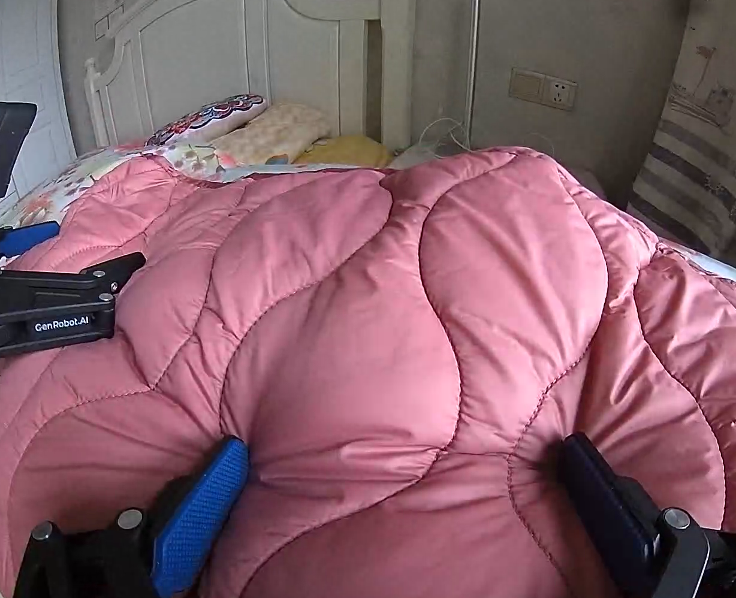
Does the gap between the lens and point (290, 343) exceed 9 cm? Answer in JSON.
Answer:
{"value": true}
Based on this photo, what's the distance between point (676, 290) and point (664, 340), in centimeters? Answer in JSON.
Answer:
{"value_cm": 2.7}
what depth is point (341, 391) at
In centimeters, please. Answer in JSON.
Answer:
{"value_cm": 10.1}
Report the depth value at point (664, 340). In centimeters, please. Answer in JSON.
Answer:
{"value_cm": 10.2}
